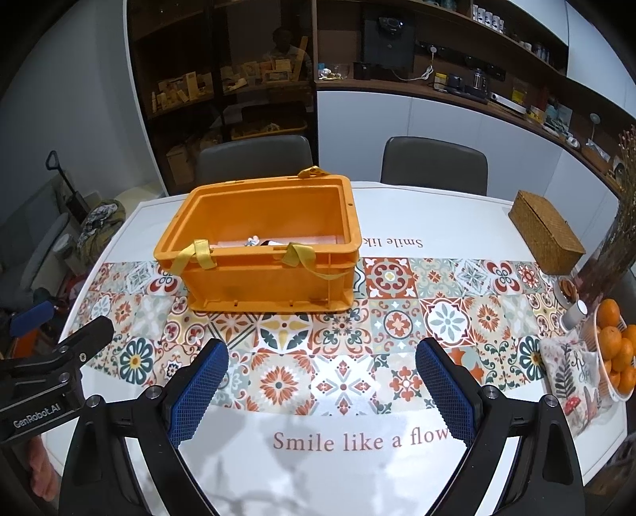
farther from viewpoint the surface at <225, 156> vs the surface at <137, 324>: The surface at <225, 156>.
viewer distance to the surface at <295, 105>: 114.9 cm.
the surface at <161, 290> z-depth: 43.2 cm.
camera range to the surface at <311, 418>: 29.0 cm.
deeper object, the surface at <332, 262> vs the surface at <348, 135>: The surface at <348, 135>.
